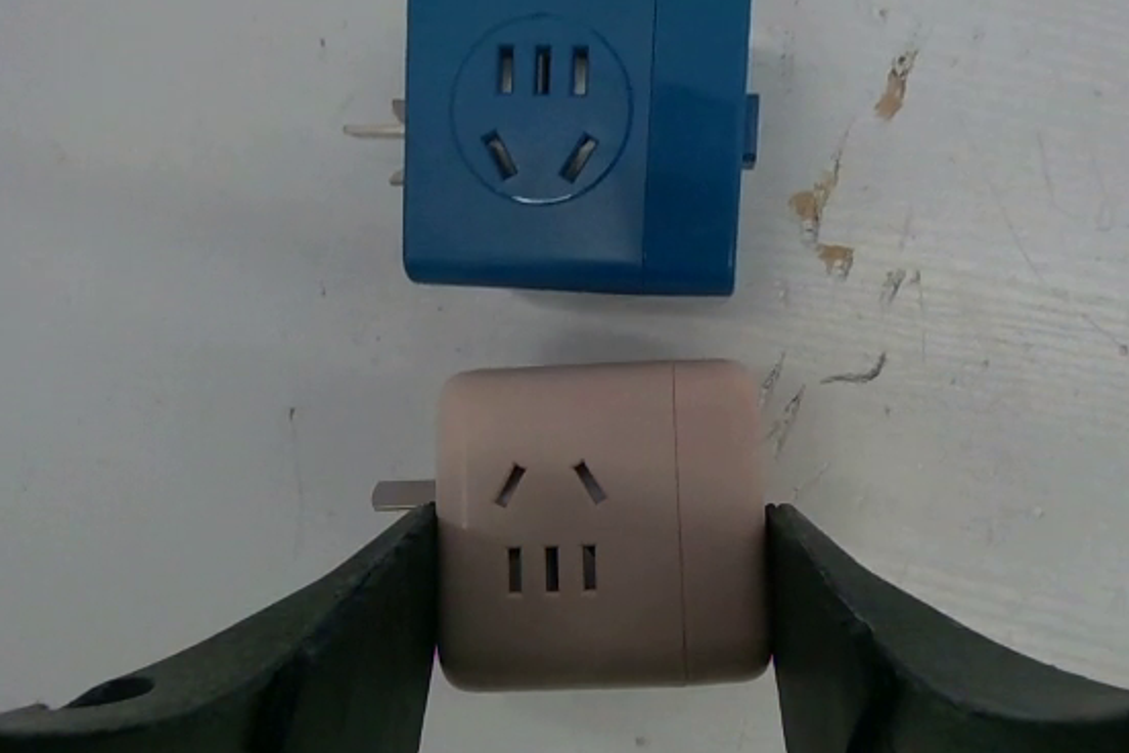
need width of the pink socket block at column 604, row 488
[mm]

53

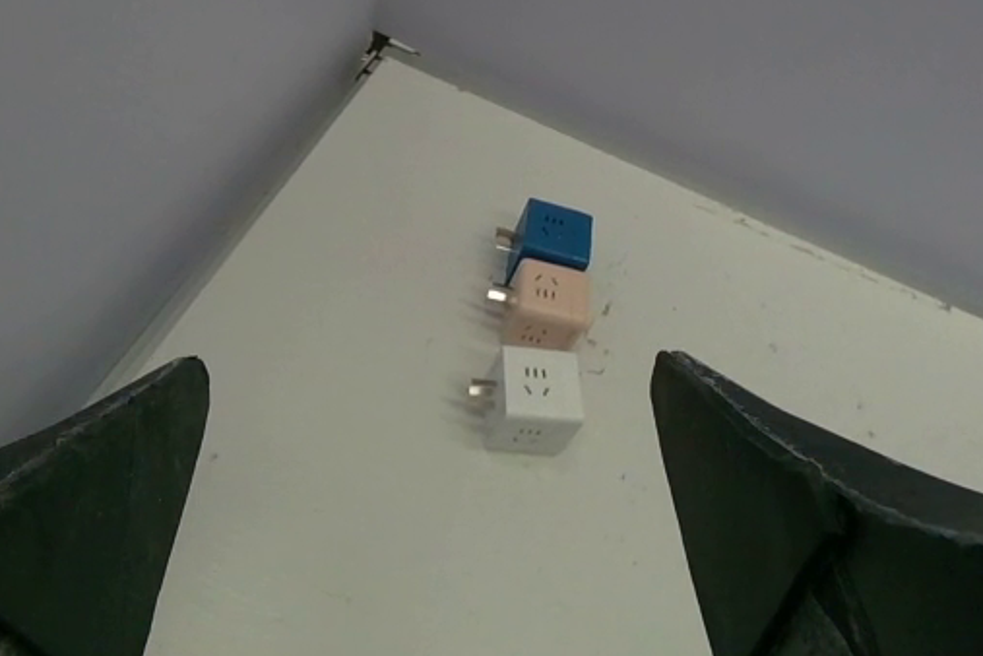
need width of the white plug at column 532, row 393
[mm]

76

